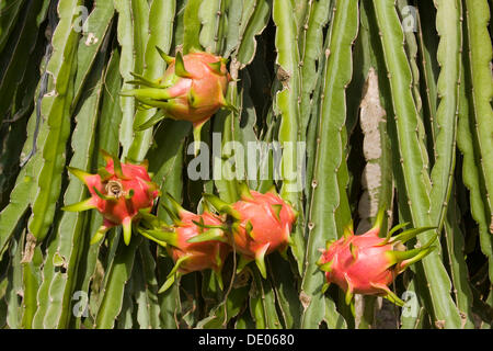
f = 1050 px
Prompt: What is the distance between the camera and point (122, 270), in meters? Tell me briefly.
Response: 1.47 m or so.

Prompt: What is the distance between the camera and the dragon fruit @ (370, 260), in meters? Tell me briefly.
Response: 1.31 m or so.

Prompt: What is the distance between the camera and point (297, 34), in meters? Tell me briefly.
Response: 1.51 m or so.

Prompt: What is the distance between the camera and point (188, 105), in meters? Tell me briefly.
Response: 1.37 m or so.

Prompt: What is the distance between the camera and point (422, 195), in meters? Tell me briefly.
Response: 1.43 m or so.

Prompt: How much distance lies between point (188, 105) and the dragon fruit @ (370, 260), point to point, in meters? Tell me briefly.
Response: Straight line: 0.31 m.

